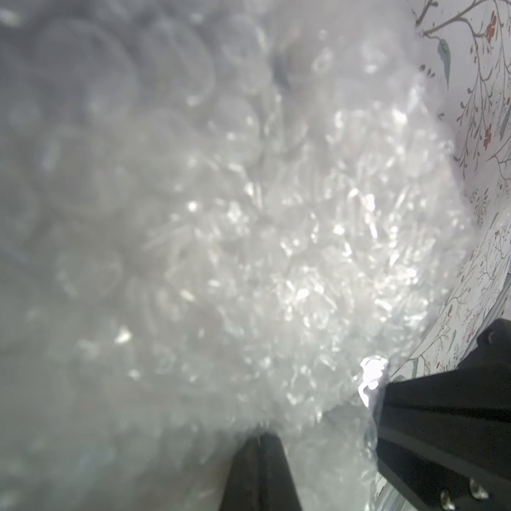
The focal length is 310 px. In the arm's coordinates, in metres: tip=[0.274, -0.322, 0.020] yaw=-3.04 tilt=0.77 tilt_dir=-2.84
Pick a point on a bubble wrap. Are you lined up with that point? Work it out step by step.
Bubble wrap: at (137, 247)
Spot straight below the gripper: (208, 388)
Error right in the image ~ -0.031 m
Error up in the image ~ 0.064 m
Image right, in the arm's axes = (cos(yaw), sin(yaw)) = (cos(-3.04), sin(-3.04)) = (-0.995, -0.101)
Image up, in the arm's axes = (-sin(yaw), cos(yaw)) = (0.101, -0.995)
Move = error right * image right + error up * image up = -0.031 * (-0.995, -0.101) + 0.064 * (0.101, -0.995) = (0.037, -0.061) m
Target = tip + move = (0.274, -0.322) + (0.037, -0.061) = (0.311, -0.383) m
Distance to move = sqrt(0.037**2 + (-0.061)**2) = 0.071 m
Lined up (within 0.02 m)? 0.071 >= 0.02, so no
